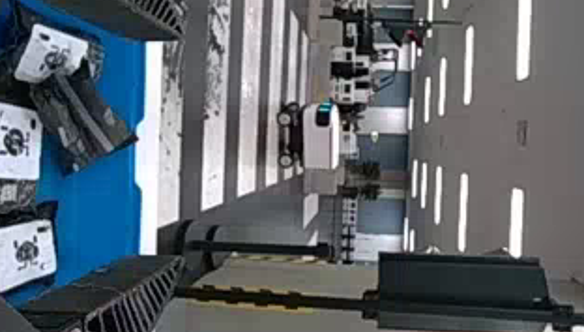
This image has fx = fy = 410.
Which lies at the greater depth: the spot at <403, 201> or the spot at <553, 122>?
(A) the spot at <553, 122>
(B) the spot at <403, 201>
B
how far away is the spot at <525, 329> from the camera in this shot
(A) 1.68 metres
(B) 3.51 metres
A
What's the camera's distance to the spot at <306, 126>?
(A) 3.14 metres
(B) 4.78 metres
B
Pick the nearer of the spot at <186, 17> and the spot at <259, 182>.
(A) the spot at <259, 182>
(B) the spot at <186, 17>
B
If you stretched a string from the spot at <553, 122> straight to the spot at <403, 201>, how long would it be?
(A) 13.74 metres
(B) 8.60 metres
B
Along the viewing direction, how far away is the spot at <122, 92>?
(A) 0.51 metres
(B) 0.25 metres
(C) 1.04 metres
A
